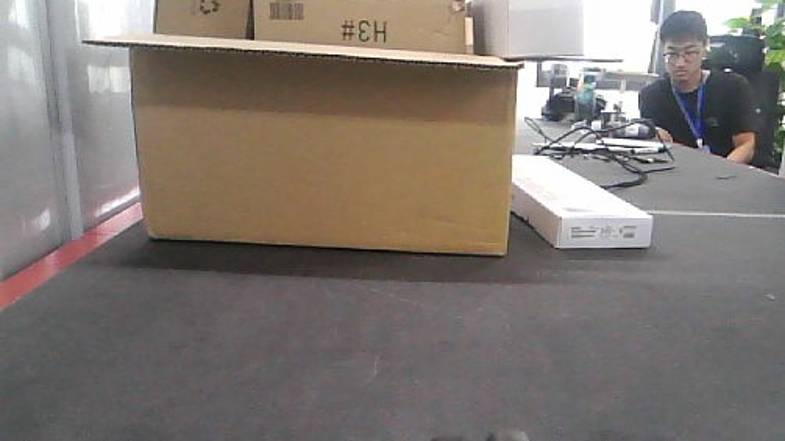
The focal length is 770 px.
**Question:** narrower than 20 in, the cardboard box at (x=272, y=141)? Write 1 for yes and 0 for no.
**Answer:** 1

**Question:** How long is the cardboard box at (x=272, y=141) from one end to the other (inches)? Roughly is fine.
**Answer:** 17

